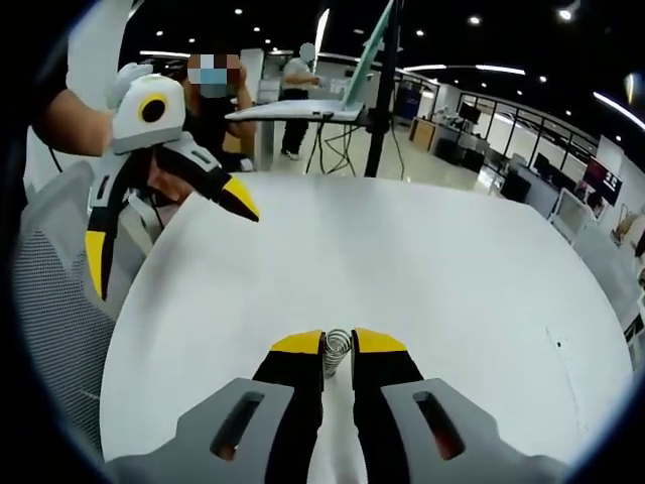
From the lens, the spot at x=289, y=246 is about 27.0 centimeters away.
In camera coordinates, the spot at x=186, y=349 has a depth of 14.1 centimeters.
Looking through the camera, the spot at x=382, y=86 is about 43.1 centimeters away.
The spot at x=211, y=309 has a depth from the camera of 18.1 centimeters.
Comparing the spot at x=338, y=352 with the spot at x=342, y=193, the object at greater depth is the spot at x=342, y=193.
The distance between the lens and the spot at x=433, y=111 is 466.0 centimeters.
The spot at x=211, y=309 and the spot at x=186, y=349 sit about 5.1 centimeters from each other.
